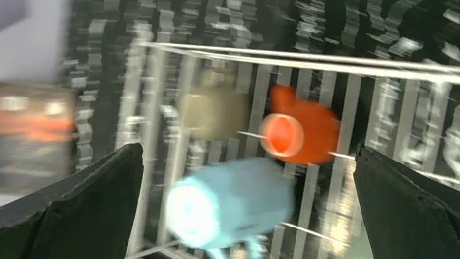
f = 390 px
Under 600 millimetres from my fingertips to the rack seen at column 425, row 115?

Yes

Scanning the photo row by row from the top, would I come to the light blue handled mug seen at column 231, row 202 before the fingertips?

No

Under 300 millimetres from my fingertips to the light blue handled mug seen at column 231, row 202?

Yes

